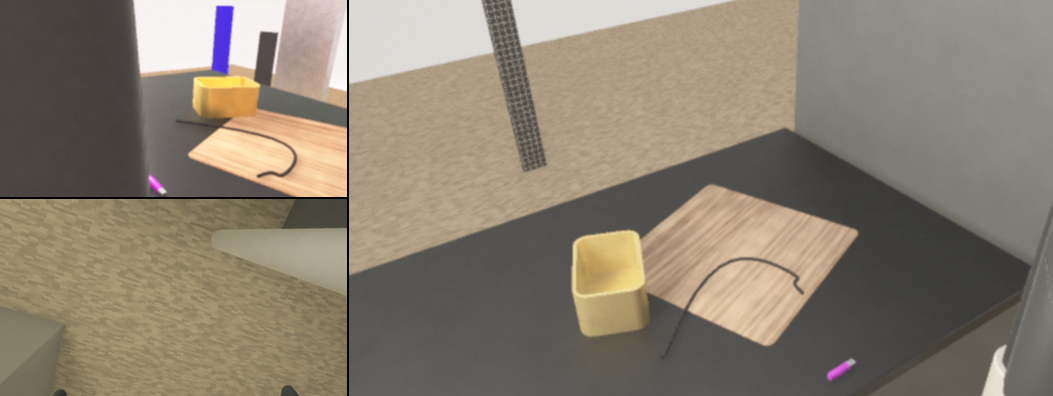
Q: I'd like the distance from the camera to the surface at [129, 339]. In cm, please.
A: ~113.6 cm
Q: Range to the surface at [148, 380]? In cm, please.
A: ~122.2 cm
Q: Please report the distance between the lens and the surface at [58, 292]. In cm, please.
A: ~104.3 cm
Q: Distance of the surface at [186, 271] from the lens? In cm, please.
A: ~103.7 cm
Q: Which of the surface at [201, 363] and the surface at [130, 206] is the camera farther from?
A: the surface at [201, 363]
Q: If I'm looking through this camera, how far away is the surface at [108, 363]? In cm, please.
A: ~117.5 cm
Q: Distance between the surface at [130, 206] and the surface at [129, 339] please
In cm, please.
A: ~66.5 cm
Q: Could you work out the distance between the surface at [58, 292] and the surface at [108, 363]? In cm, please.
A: ~46.2 cm
